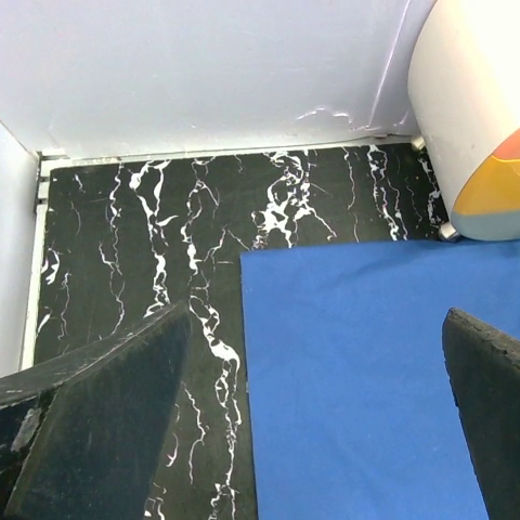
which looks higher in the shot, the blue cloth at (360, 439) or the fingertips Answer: the fingertips
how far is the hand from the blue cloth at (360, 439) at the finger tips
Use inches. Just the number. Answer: 11.1
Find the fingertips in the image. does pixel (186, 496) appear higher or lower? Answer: lower
